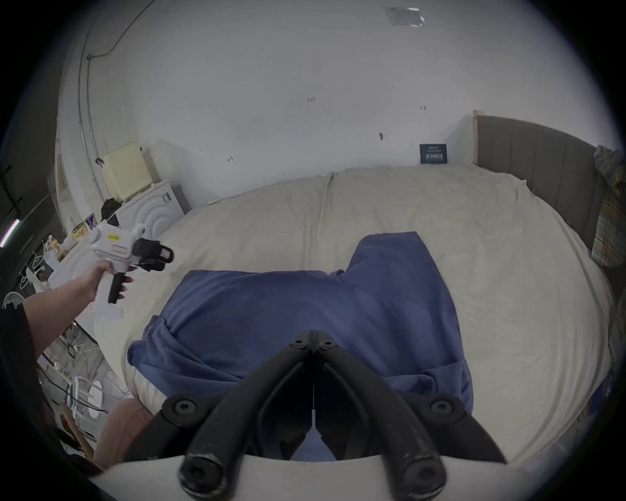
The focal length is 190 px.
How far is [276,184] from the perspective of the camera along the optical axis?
3.484 ft

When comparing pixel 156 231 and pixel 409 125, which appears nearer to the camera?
pixel 409 125

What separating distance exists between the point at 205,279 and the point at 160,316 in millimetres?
163

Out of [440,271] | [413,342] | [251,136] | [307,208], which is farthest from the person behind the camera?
[251,136]

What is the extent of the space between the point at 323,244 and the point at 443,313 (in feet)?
0.959

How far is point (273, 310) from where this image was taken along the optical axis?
11.76 inches

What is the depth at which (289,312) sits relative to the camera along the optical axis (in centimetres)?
28.7

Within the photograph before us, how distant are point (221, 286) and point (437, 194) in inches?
26.71

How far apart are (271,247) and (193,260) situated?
301 millimetres

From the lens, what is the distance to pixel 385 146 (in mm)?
895

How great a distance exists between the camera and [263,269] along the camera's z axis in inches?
16.34

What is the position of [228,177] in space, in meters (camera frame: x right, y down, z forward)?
(-0.622, -0.538, 1.202)

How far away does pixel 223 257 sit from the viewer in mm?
508

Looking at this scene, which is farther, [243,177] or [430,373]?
[243,177]

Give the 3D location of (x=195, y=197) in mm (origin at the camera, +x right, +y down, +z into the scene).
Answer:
(-1029, -465, 1370)

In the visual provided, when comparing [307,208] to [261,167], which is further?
[261,167]

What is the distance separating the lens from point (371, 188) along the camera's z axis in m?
0.660

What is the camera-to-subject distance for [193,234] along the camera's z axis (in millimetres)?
748

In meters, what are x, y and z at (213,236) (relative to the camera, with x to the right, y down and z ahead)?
(-0.386, -0.053, 0.652)

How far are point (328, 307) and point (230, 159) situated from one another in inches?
49.72

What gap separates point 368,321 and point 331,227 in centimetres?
28.9

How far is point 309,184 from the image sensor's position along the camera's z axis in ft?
2.883

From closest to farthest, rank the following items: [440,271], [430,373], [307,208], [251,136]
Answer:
1. [430,373]
2. [440,271]
3. [307,208]
4. [251,136]
